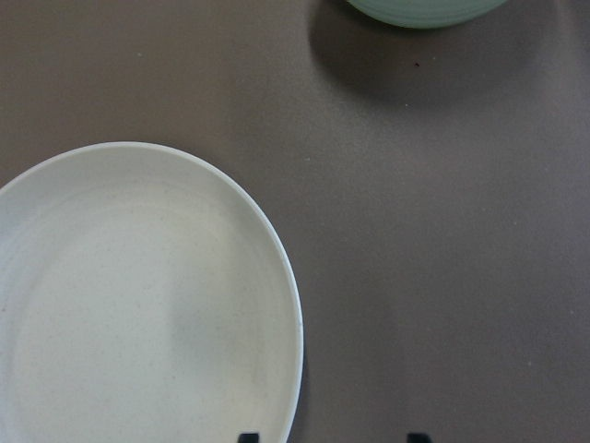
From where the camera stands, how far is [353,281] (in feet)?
0.688

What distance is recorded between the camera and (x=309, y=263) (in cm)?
21.5

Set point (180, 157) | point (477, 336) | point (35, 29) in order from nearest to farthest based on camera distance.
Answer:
1. point (477, 336)
2. point (180, 157)
3. point (35, 29)

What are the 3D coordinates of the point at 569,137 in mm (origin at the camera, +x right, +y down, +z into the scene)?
(136, -41, 211)

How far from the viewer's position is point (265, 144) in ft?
0.772

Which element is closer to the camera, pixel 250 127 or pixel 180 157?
pixel 180 157

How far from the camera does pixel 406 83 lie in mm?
232

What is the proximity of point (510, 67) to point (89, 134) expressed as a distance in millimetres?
240

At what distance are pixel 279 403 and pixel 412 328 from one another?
70 mm

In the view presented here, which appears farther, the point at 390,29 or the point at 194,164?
the point at 390,29

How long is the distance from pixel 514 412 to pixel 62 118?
28.9cm

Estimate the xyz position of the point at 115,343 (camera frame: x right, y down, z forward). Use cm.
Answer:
(-9.2, 6.3, 21.8)

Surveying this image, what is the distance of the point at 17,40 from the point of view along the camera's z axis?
281 mm

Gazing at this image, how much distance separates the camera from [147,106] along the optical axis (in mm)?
253

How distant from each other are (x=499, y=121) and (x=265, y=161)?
123 millimetres

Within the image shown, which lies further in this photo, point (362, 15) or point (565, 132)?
point (362, 15)

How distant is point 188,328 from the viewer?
0.215 metres

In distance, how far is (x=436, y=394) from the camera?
0.192 metres

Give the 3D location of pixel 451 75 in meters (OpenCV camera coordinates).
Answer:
(0.083, -0.078, 0.229)

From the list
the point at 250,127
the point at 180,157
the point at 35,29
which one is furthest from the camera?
the point at 35,29

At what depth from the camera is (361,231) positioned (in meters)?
0.215

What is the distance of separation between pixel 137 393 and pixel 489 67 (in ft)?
0.809

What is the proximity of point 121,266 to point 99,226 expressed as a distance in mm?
26
